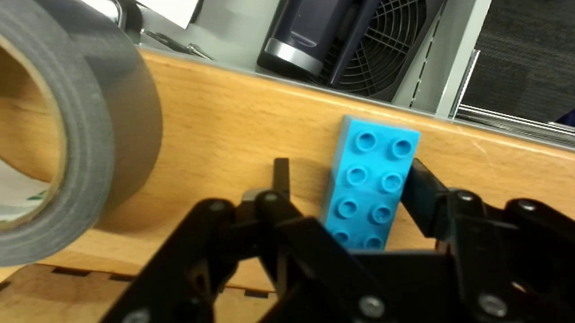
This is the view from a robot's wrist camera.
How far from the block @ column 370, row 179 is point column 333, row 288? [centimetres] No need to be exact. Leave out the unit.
9
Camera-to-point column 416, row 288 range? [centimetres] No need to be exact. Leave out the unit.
8
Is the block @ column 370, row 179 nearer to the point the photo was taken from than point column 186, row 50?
yes
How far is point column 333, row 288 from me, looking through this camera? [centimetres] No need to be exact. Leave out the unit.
7
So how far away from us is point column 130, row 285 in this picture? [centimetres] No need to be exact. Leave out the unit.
8
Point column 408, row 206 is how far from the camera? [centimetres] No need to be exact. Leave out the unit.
16
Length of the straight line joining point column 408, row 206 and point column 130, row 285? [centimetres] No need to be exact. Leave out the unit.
12
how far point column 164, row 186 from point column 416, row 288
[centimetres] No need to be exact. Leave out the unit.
14
